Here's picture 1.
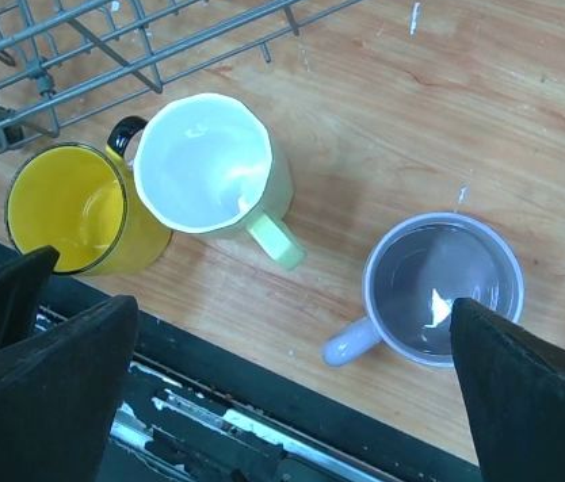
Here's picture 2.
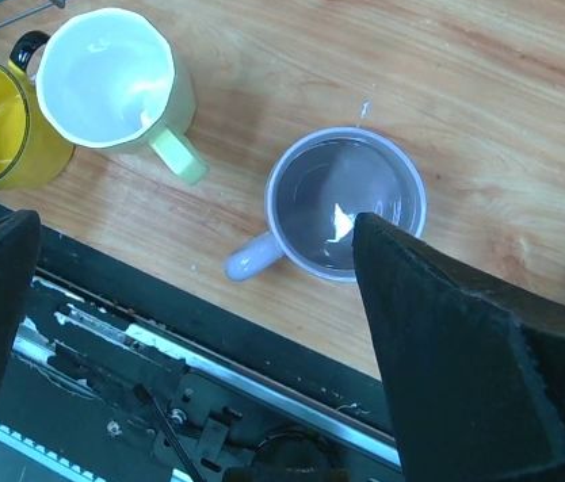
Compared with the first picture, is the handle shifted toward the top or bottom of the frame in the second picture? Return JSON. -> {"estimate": "top"}
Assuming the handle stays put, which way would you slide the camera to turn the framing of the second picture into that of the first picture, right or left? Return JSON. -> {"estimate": "left"}
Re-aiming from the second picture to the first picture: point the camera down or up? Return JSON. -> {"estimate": "up"}
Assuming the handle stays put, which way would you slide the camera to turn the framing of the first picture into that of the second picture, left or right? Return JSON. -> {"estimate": "right"}
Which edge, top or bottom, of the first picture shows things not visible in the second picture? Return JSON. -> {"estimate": "top"}
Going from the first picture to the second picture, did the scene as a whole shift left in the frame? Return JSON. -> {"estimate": "yes"}
